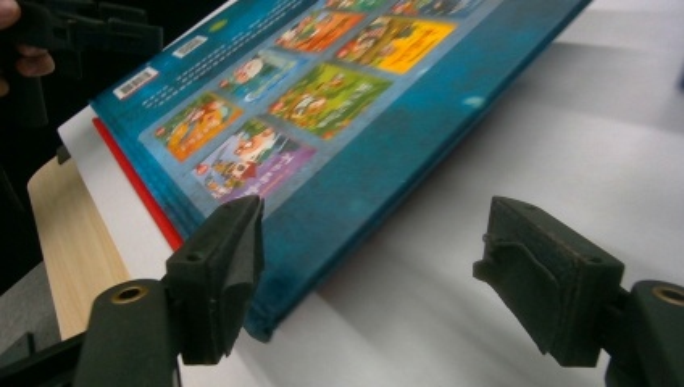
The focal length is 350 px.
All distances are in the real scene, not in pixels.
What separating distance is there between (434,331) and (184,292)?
94 mm

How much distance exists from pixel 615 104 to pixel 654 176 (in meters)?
0.043

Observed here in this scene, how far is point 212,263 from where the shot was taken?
0.064 meters

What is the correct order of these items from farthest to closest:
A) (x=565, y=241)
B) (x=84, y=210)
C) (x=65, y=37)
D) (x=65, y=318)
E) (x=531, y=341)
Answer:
(x=84, y=210) → (x=65, y=37) → (x=65, y=318) → (x=531, y=341) → (x=565, y=241)

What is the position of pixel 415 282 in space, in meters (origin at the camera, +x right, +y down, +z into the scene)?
(0.030, 0.036, 0.140)

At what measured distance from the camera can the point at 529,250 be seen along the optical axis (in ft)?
0.254

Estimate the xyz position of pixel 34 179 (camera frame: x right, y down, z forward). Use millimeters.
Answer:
(-333, -15, 377)

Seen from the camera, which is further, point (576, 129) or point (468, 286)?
point (576, 129)

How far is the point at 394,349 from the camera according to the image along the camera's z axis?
0.128m

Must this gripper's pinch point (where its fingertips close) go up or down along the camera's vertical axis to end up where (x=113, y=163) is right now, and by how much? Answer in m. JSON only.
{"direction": "up", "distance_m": 0.033}

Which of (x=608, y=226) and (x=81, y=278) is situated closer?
(x=608, y=226)

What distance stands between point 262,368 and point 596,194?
0.149 meters

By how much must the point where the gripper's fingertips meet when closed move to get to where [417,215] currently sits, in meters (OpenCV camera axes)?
(0.025, 0.003, 0.047)

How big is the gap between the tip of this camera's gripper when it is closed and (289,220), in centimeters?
3.4

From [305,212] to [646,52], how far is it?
18.2 cm

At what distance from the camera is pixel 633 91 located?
0.517 feet

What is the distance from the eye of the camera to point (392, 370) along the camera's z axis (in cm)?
12.4

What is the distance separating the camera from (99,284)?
0.226 m

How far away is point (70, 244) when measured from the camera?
0.268 m

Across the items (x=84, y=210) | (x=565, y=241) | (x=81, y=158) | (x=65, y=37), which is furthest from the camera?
(x=81, y=158)

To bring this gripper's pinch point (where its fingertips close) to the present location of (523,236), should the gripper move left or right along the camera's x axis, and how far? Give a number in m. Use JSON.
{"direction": "right", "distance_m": 0.033}

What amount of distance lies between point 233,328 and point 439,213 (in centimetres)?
10.7

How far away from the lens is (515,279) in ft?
0.270

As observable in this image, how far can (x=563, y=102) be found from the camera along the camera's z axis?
6.61 inches

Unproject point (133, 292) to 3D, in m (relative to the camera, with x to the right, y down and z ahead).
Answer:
(-0.039, 0.018, 0.065)

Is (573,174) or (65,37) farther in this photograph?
(65,37)

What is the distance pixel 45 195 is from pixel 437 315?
1.275ft
